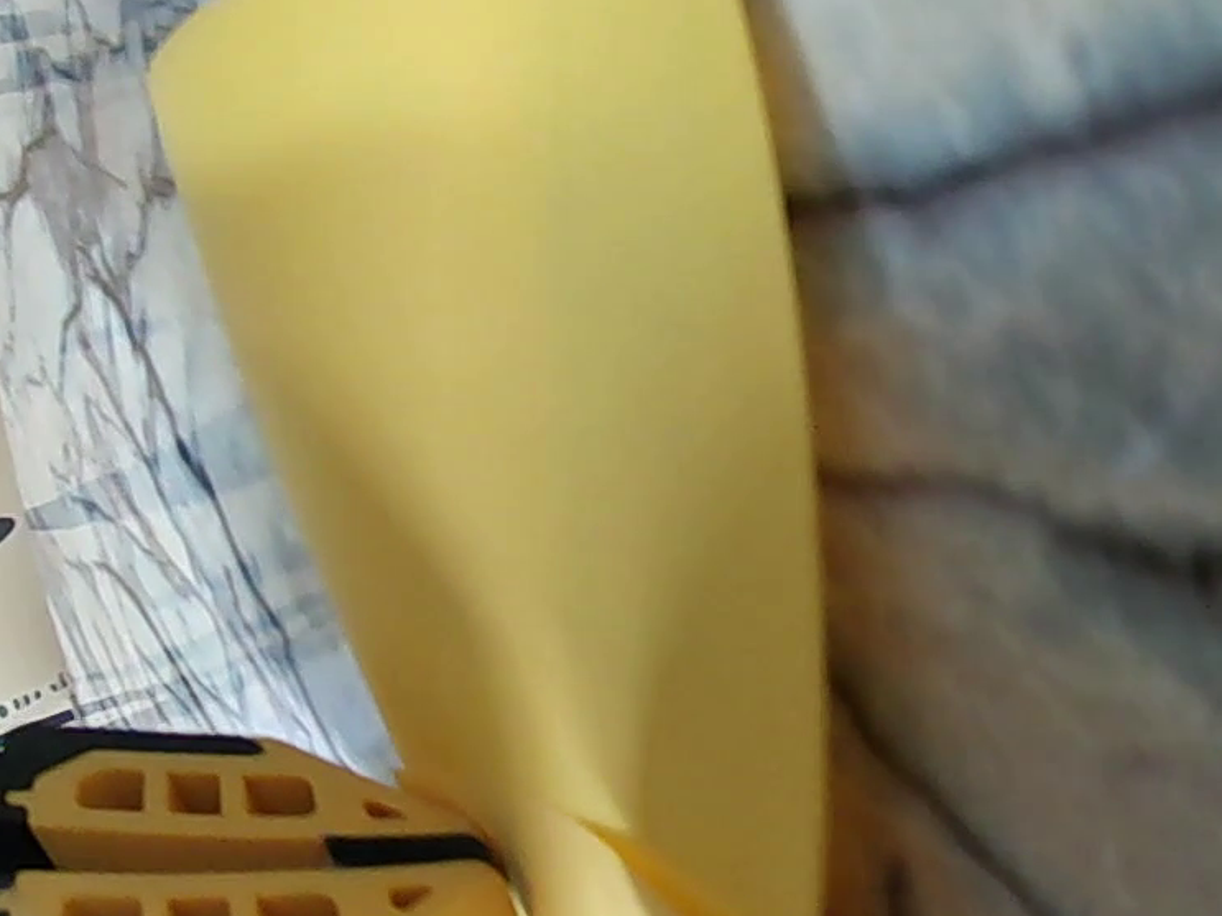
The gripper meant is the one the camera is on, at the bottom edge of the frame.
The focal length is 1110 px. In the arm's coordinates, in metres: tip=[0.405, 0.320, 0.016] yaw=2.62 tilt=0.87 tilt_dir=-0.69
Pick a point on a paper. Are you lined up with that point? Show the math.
Paper: at (471, 152)
Going straight down, the gripper lands at: (702, 871)
Gap right in the image: about -0.034 m
Gap up in the image: about 0.060 m
Image right, in the arm's axes = (cos(yaw), sin(yaw)) = (cos(2.62), sin(2.62)) = (-0.867, 0.498)
Image up, in the arm's axes = (-sin(yaw), cos(yaw)) = (-0.498, -0.867)
Move = gap right * image right + gap up * image up = -0.034 * (-0.867, 0.498) + 0.060 * (-0.498, -0.867) = (0.000, -0.069) m
Goal = tip + move = (0.405, 0.320) + (0.000, -0.069) = (0.405, 0.251) m
Length of the move = sqrt(0.000^2 + (-0.069)^2) = 0.069 m
Lined up (within 0.02 m)? 0.069 >= 0.02, so no
